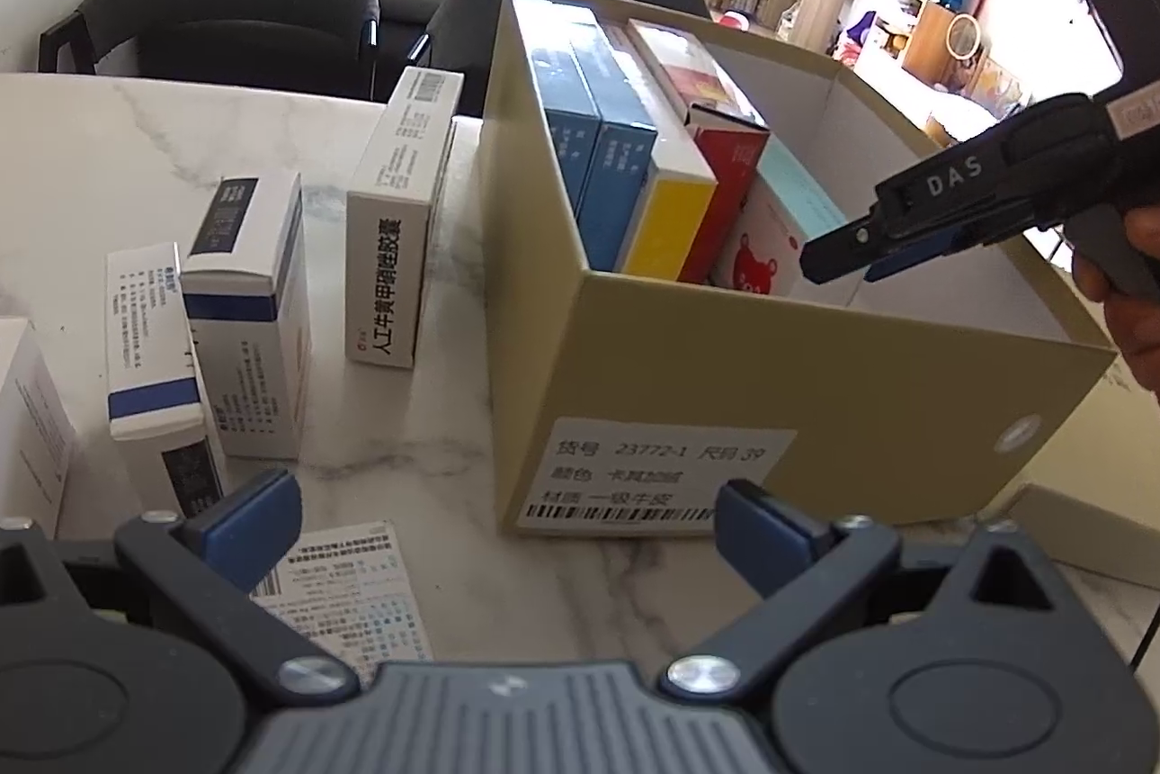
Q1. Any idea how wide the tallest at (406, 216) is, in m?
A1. 0.030 meters

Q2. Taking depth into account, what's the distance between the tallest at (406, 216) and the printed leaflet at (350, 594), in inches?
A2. 4.8 inches

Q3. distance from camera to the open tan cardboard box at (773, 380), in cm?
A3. 17.3 centimeters

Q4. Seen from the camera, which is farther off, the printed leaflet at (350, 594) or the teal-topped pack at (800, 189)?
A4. The teal-topped pack

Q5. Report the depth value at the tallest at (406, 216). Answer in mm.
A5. 222 millimeters

